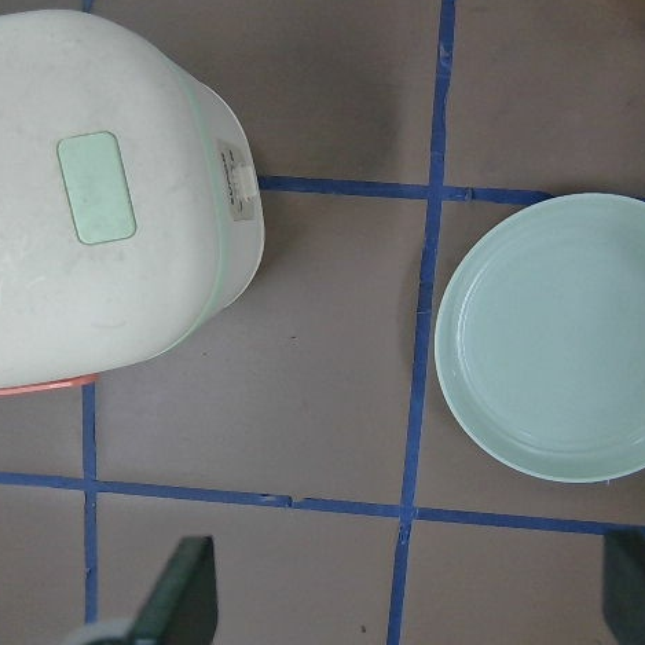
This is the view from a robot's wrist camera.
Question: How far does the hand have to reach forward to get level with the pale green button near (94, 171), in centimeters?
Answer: 12.0cm

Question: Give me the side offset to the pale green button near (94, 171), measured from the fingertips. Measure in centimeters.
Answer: left 12.4cm

